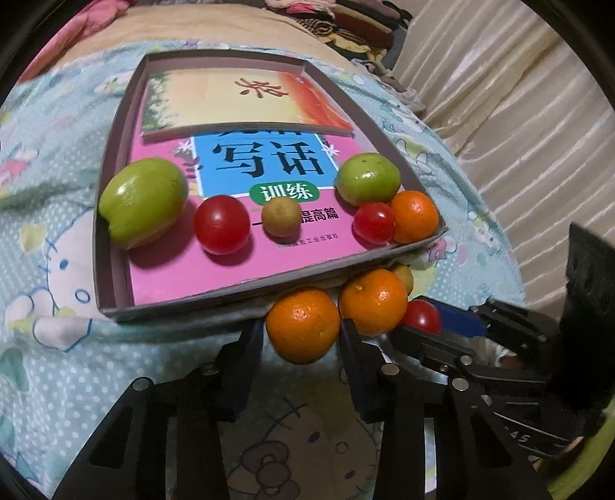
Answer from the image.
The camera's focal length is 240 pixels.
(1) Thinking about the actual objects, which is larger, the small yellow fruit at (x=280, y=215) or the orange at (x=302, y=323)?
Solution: The orange.
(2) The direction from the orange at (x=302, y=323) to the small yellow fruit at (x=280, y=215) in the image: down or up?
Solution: Up.
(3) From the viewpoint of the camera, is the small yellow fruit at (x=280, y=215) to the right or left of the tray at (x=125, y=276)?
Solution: Right.
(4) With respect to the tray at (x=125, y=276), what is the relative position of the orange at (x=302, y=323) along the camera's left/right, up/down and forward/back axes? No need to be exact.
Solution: Right 0.09 meters; down 0.02 meters; forward 0.01 meters.
